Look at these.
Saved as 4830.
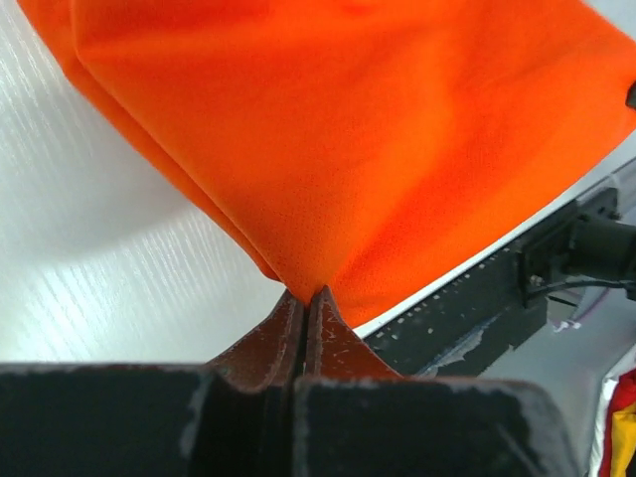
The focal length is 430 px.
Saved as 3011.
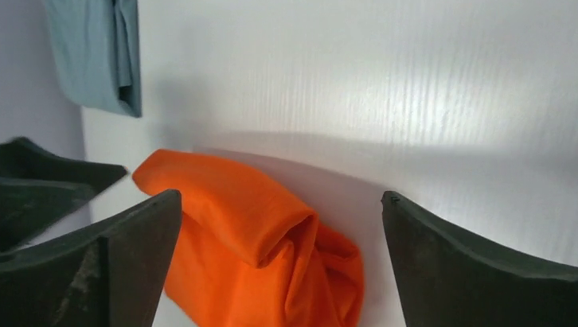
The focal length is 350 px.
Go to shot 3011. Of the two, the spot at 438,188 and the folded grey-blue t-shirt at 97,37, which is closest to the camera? The spot at 438,188
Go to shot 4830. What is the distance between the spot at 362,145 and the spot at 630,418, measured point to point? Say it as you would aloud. Twenty-seven inches
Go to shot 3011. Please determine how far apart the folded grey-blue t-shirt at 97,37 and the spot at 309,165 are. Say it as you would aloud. Fifteen inches
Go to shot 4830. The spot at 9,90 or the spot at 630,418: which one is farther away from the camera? The spot at 630,418
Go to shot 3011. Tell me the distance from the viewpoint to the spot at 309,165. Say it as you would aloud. Ten inches
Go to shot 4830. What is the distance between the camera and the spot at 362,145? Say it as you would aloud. Seven inches
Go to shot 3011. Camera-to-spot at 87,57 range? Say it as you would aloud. Twenty inches
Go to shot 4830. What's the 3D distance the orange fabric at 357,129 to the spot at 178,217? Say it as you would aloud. Four inches
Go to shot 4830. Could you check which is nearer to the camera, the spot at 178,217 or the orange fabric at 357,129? The orange fabric at 357,129
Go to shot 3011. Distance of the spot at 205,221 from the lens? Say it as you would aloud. Ten inches
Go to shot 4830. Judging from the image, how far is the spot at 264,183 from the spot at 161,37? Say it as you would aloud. Three inches
